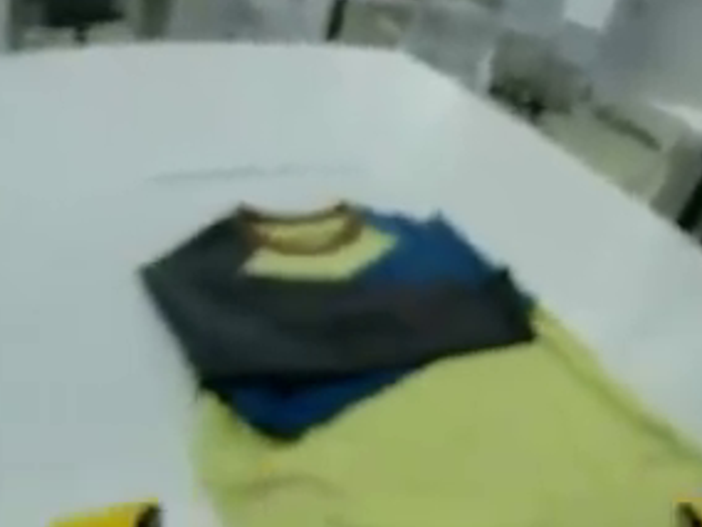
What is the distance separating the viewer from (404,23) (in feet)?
8.309

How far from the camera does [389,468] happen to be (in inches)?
12.30

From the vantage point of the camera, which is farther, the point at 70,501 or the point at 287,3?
the point at 287,3

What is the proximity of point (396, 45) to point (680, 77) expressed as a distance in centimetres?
323.3

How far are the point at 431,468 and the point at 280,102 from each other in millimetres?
656

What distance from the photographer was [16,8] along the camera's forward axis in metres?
1.837

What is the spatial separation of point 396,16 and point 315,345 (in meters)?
2.666

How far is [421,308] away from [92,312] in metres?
0.273

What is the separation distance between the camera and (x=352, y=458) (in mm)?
313

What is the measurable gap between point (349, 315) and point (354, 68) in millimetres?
805

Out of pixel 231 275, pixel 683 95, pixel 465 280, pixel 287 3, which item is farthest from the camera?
pixel 683 95

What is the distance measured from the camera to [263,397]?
327 millimetres

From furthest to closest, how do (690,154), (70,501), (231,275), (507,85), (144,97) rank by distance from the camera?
(507,85), (690,154), (144,97), (231,275), (70,501)

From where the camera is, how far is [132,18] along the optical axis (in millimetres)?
2813

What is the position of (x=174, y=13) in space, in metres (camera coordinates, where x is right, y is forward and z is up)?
(-0.817, 2.086, 1.114)

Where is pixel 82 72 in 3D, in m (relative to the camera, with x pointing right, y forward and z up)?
(-0.474, 0.791, 0.331)

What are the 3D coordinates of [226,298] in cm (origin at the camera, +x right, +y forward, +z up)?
(-9.9, 40.9, -2.6)

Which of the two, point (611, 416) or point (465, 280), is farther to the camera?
point (465, 280)

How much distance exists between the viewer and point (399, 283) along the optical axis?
475mm

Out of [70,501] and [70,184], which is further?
[70,184]

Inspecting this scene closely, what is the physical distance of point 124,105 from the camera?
0.701 metres

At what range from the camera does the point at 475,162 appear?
2.570 ft

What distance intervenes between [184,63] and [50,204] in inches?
21.03
